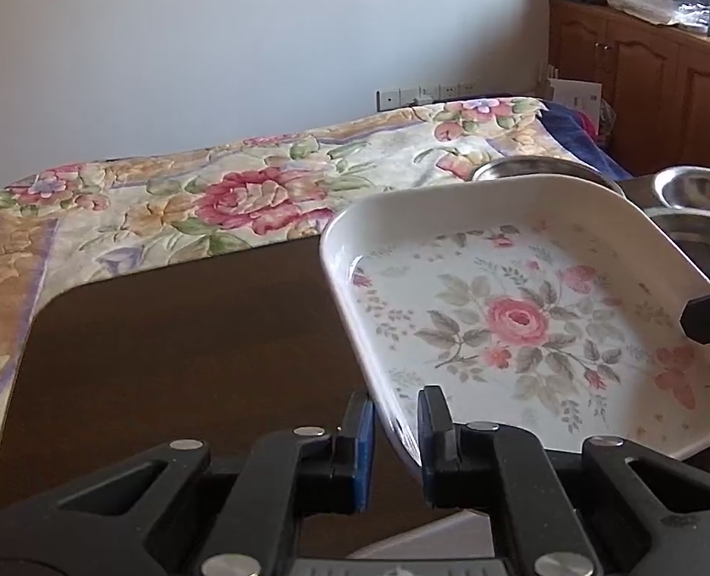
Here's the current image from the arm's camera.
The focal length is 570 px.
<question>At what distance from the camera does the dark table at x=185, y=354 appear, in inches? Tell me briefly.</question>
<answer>The dark table at x=185, y=354 appears at a camera distance of 14.4 inches.</answer>
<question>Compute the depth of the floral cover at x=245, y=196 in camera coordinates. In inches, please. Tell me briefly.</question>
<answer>The distance between the lens and the floral cover at x=245, y=196 is 44.4 inches.</answer>
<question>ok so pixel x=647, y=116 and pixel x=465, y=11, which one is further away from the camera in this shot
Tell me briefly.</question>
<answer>For pixel x=647, y=116 versus pixel x=465, y=11, the deeper object is pixel x=465, y=11.</answer>
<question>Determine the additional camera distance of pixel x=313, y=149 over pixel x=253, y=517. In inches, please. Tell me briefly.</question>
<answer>The front-to-back separation from pixel x=253, y=517 back to pixel x=313, y=149 is 48.7 inches.</answer>
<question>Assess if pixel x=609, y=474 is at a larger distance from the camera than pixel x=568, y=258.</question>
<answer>no</answer>
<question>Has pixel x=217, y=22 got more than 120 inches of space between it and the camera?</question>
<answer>no</answer>
